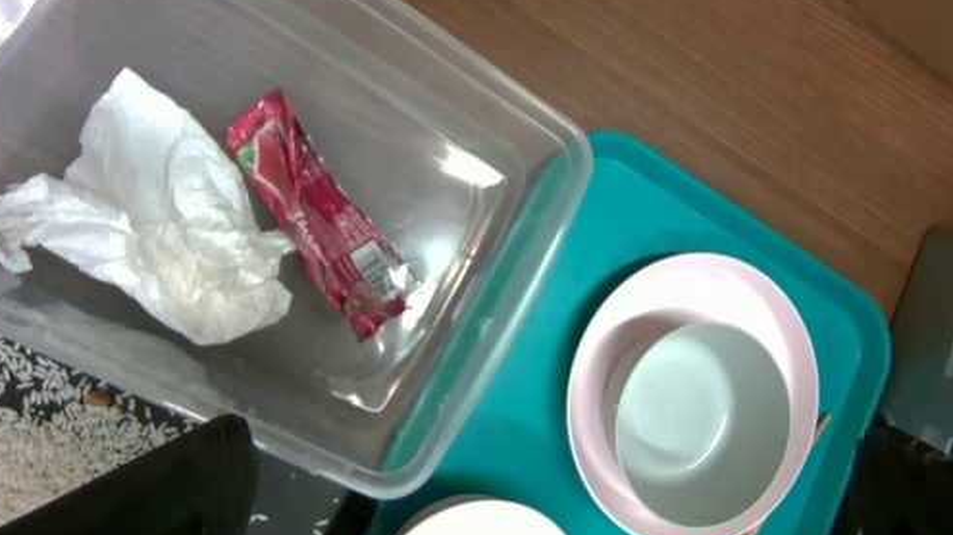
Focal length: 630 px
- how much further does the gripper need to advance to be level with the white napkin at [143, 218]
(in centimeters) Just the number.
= 18.6
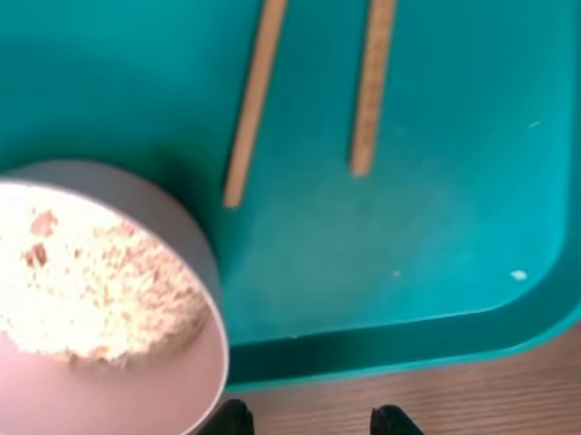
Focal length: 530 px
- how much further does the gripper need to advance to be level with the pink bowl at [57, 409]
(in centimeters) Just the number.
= 9.1
